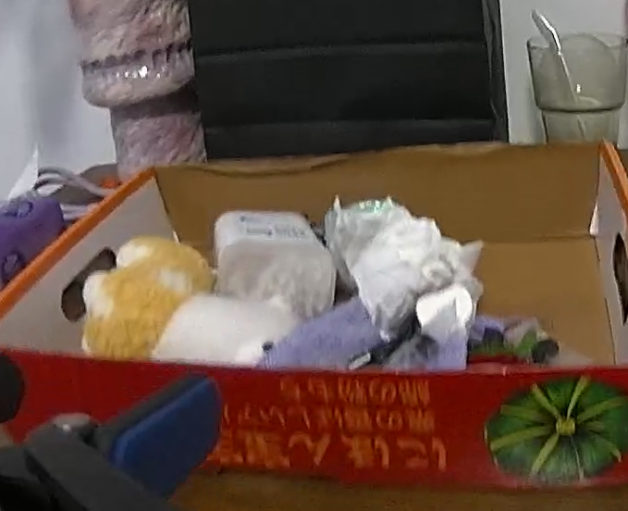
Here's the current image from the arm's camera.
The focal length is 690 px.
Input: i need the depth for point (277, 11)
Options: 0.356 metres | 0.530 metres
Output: 0.530 metres
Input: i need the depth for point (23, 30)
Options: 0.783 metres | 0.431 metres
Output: 0.783 metres
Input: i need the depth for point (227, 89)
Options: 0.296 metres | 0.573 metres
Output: 0.573 metres
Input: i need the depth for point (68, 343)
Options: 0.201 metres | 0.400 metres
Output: 0.400 metres
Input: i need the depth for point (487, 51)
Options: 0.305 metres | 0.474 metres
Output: 0.474 metres
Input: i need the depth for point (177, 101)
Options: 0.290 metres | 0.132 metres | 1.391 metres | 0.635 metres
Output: 0.635 metres
